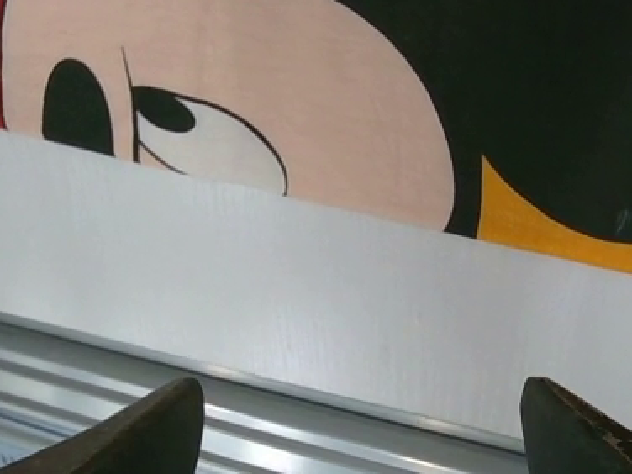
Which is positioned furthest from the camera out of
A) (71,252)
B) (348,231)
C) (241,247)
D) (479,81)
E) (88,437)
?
(71,252)

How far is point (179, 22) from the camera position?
27.3 cm

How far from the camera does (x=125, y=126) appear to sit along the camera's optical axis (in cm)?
30.8

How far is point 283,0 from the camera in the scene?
0.25m

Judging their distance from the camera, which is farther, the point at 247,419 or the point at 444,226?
the point at 247,419

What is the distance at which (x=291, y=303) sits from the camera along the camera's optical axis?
0.32 m

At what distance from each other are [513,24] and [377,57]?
0.05 m

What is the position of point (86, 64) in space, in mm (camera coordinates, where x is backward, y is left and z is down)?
(-302, 99, -74)

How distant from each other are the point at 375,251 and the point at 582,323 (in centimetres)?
9.1

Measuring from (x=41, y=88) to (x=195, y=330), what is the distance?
137mm

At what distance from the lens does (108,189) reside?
1.087 feet

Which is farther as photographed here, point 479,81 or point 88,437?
point 479,81

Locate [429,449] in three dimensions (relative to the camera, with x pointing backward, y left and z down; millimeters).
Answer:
(-327, -58, 109)

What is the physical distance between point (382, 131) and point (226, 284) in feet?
0.39

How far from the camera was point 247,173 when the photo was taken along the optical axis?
0.959 ft

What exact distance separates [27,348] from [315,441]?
195mm

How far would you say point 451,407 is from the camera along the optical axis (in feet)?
1.01

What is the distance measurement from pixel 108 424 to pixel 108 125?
22.3 centimetres

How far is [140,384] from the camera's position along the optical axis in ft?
1.29

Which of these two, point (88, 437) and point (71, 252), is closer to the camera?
point (88, 437)

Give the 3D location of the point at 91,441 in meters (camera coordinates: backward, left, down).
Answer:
(-0.104, 0.035, 0.032)

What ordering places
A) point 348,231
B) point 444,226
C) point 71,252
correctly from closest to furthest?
point 444,226 → point 348,231 → point 71,252

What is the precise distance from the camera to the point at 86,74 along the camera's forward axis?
0.30 metres
